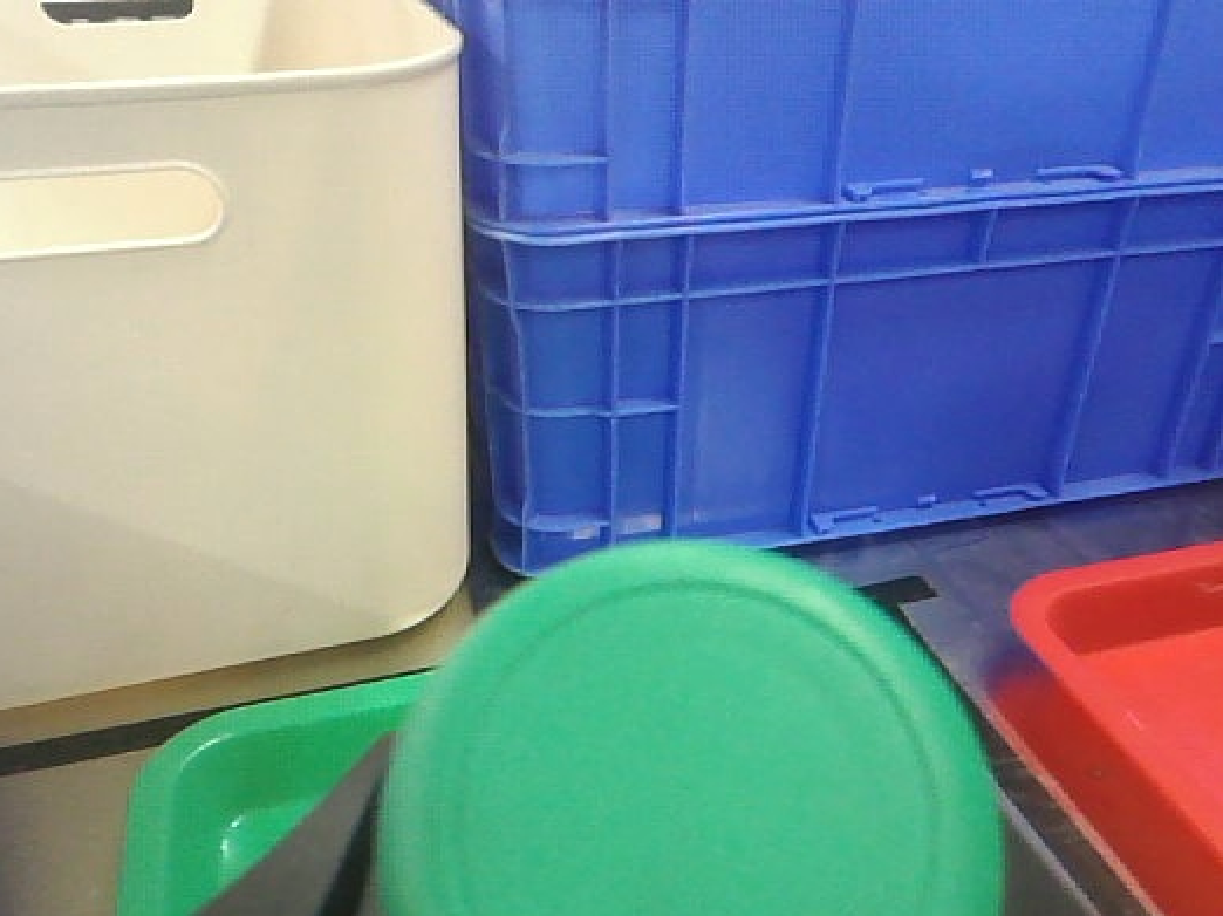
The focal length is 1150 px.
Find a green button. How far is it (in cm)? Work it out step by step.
Position in the image: (692, 837)
Endpoints: (380, 834), (999, 834)
Apparent size = 999 - 380 = 619 px
Real size: about 3.8 cm
Distance = focal length * real size / apparent size = 1150 * 3.8 / 619 = 7.1 cm
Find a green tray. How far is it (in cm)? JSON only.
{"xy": [233, 778], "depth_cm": 39.6}
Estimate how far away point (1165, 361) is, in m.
0.562
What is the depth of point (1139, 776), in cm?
39.7
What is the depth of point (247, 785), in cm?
39.9
